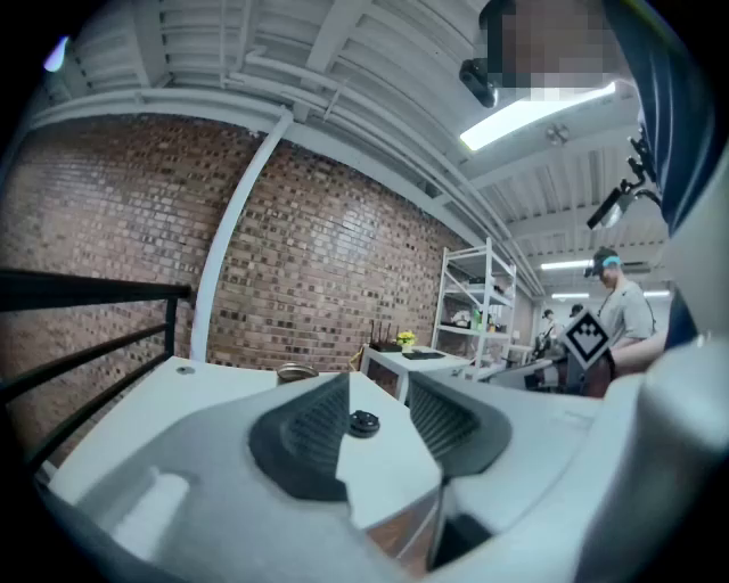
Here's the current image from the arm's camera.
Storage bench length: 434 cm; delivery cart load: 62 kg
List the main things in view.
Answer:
Gripper jaws, white tables, brick wall, black railing, shelves, yellow flowers, people, ceiling lights
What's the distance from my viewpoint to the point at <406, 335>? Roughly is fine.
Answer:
1.4 m.
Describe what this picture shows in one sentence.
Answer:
A fisheye view past a gripper's dark jaws shows a white table in a room with a brick wall, white shelves and people working on the right.
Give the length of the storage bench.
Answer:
434 cm
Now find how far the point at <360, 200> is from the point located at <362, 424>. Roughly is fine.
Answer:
1.6 m.
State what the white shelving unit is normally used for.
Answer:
It is normally used for storing and organizing items.
